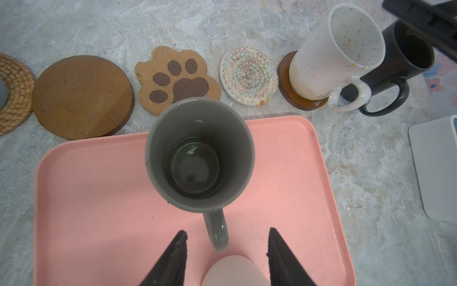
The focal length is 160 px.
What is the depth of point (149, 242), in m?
0.196
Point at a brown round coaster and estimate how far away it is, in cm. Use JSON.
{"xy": [83, 99], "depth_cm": 20.3}
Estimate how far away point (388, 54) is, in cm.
23.4
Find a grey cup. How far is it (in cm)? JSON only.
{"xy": [219, 139], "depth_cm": 16.5}
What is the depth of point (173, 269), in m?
0.070
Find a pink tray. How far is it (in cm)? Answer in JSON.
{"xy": [107, 225], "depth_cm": 19.0}
